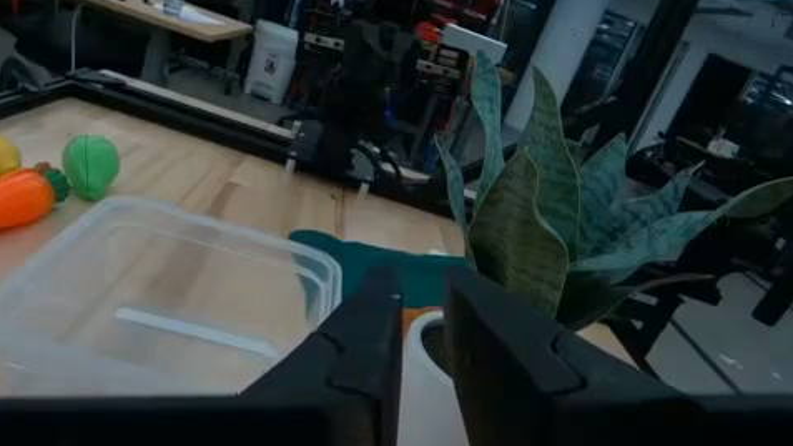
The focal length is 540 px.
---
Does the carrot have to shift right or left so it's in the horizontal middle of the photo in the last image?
Right

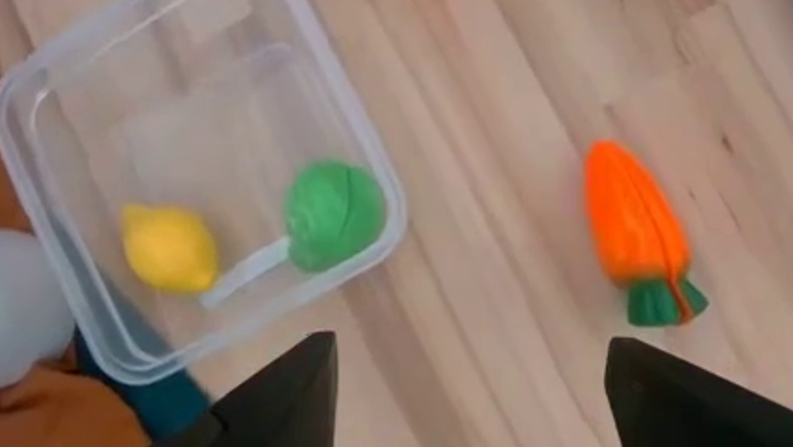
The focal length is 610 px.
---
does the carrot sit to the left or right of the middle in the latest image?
Right

